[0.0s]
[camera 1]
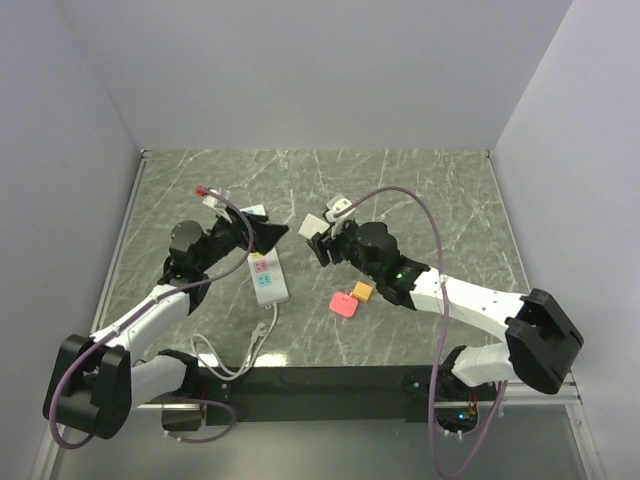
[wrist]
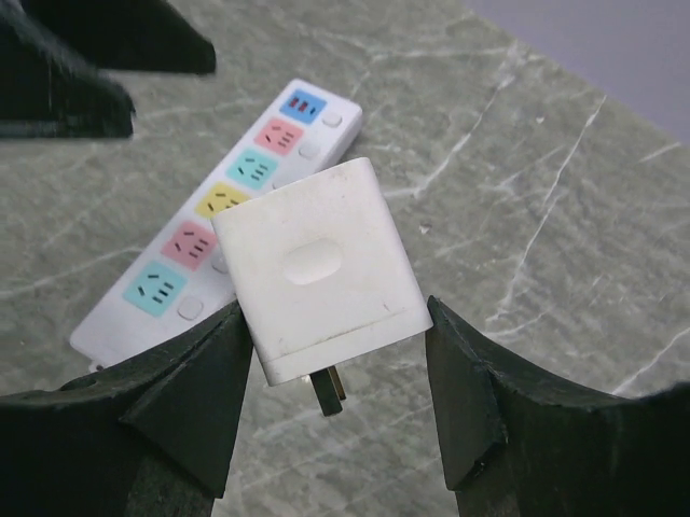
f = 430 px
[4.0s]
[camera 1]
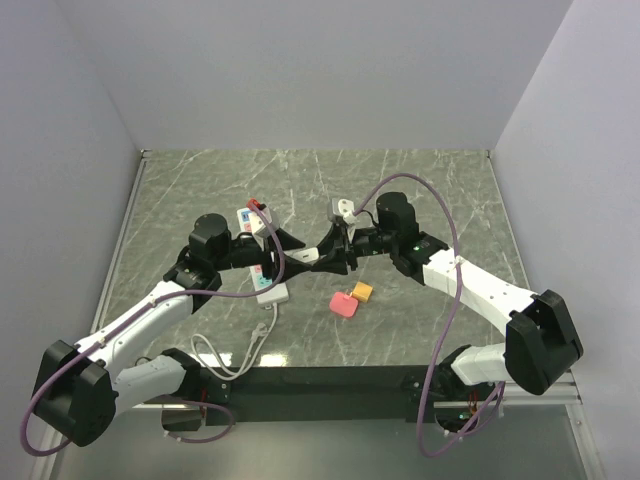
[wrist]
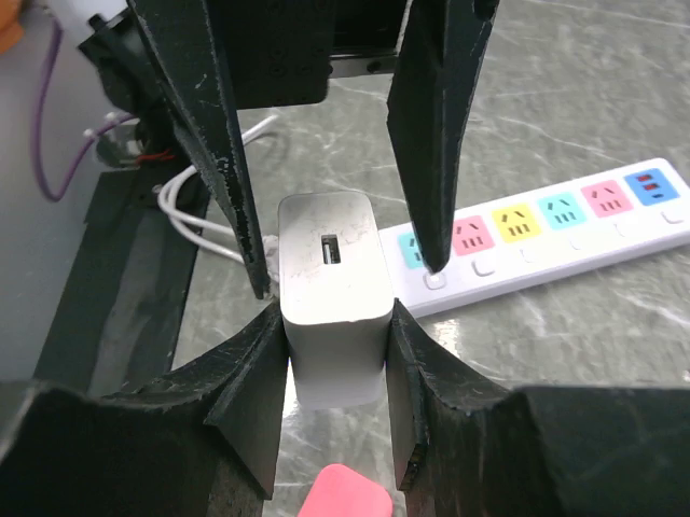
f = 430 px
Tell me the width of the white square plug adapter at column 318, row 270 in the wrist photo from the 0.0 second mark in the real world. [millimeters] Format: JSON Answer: {"value_mm": 52}
